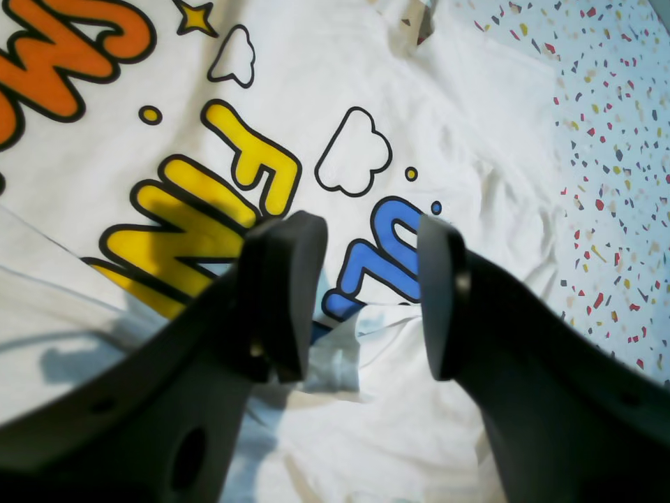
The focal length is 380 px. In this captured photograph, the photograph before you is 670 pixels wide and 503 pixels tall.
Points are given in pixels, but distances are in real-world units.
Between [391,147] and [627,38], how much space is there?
41.8 cm

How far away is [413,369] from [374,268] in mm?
80

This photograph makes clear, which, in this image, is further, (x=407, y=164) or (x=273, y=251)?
(x=407, y=164)

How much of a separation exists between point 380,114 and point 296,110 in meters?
0.07

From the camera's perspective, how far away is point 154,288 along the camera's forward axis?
0.21 meters

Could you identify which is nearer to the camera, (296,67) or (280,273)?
(280,273)

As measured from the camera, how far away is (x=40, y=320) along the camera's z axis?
7.26 inches

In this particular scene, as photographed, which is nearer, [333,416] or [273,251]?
[273,251]

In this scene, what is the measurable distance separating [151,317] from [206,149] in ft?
0.32

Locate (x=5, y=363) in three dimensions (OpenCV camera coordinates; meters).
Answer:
(-0.144, 0.049, 0.177)

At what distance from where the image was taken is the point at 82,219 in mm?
196

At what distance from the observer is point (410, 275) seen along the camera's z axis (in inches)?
11.05

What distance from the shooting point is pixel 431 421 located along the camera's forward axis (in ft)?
0.91

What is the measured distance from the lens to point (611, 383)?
54 mm

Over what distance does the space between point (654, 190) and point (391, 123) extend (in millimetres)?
392

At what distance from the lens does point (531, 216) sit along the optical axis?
34.6 centimetres

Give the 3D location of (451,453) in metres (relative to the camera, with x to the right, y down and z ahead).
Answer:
(0.088, 0.151, 0.280)

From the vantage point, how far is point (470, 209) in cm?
31.3

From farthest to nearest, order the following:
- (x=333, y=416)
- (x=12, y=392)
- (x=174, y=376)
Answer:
1. (x=333, y=416)
2. (x=12, y=392)
3. (x=174, y=376)

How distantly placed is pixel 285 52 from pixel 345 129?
6.2 centimetres

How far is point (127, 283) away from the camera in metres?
0.20

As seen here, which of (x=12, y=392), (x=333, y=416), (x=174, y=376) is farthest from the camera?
(x=333, y=416)

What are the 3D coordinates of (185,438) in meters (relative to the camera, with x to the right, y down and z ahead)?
(-0.026, 0.033, 0.070)
